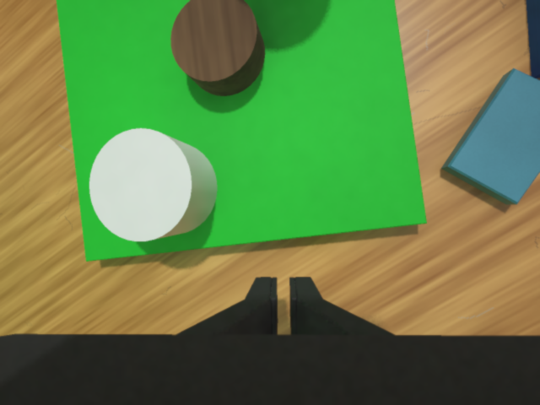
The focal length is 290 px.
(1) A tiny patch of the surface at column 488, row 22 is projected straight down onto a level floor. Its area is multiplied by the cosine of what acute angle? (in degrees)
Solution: 0
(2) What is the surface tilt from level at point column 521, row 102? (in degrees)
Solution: 0
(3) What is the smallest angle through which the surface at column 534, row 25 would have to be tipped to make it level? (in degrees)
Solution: 90
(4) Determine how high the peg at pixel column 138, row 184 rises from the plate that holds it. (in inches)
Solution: 1.2
